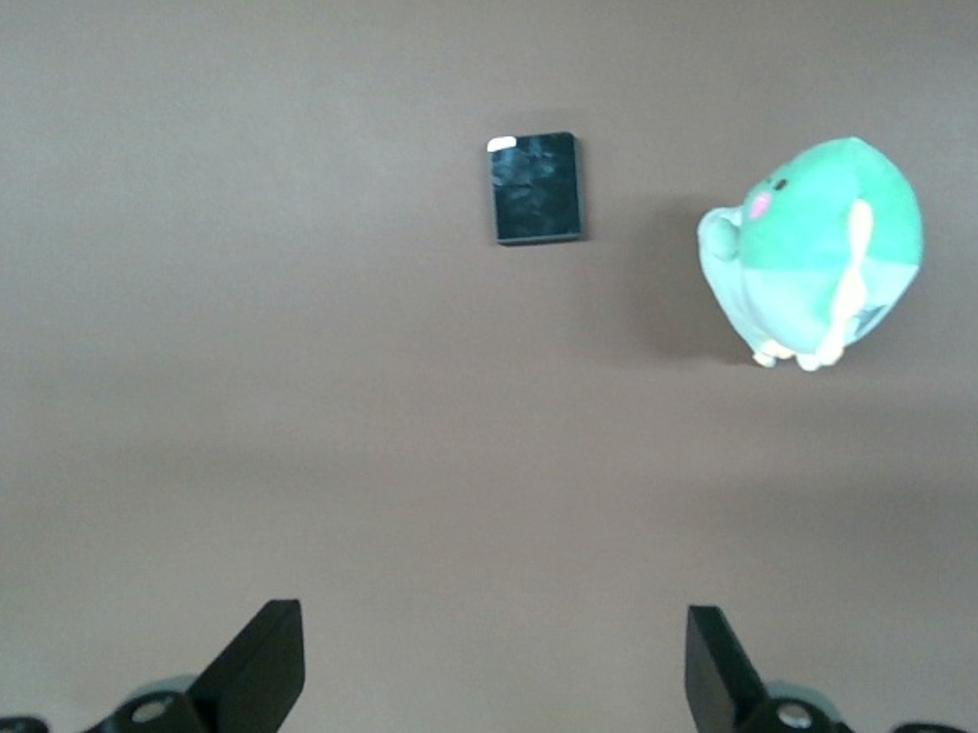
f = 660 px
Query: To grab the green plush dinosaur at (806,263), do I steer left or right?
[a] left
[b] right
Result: b
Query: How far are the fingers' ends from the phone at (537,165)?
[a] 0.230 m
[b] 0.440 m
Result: b
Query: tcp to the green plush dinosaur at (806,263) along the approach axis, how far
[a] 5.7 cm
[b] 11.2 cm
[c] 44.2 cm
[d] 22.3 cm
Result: d
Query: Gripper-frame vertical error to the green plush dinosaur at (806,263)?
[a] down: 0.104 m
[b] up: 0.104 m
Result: b
